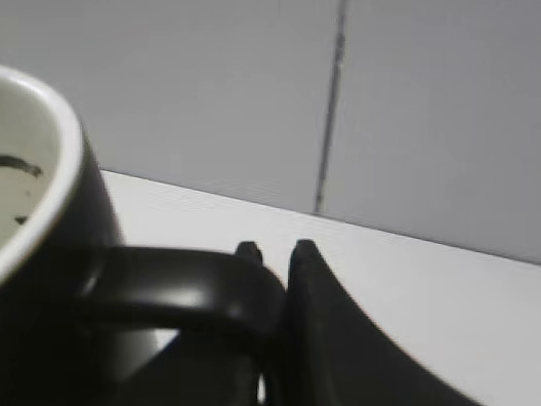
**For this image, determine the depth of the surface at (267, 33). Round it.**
33 centimetres

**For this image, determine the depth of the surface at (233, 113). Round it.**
37 centimetres

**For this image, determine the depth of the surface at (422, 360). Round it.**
29 centimetres

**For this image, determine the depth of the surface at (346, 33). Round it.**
31 centimetres

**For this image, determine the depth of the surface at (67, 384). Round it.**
8 centimetres

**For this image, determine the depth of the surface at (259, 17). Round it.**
32 centimetres

